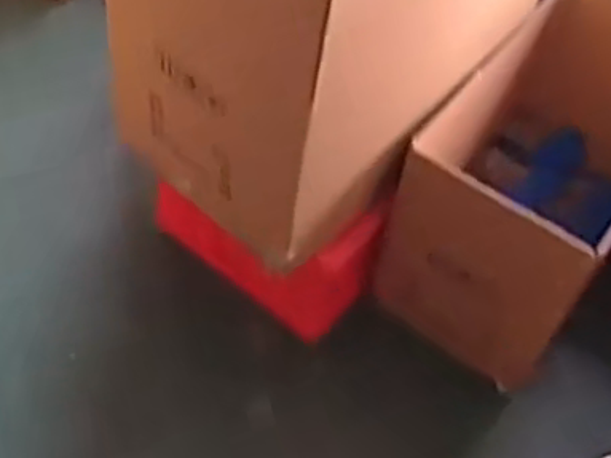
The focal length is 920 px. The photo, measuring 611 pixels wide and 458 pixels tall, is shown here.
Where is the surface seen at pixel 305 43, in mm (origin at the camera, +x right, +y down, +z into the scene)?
(-2, -221, 1086)

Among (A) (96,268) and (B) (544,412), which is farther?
(A) (96,268)

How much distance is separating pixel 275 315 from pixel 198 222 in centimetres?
23.0

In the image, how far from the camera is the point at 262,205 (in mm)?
1372

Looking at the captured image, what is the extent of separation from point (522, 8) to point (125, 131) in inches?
26.89

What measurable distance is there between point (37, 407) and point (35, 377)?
0.054m

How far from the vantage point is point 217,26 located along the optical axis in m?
1.187

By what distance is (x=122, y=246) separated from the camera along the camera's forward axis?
1.787 meters

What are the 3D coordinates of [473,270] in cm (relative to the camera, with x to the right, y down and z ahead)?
(27.2, 6.4, 158.5)

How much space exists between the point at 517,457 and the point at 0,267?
0.995m

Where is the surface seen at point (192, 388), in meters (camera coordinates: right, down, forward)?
(-0.217, 0.294, 1.754)

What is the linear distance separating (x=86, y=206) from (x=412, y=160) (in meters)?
0.693

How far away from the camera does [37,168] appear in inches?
75.14

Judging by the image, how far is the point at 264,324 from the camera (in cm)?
176.3

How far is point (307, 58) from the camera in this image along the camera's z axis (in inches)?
43.34

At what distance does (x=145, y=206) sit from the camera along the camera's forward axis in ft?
5.909

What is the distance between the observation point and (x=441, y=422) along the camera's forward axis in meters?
1.652

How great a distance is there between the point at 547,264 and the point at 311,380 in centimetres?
50.1

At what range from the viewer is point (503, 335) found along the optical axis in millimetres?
1628
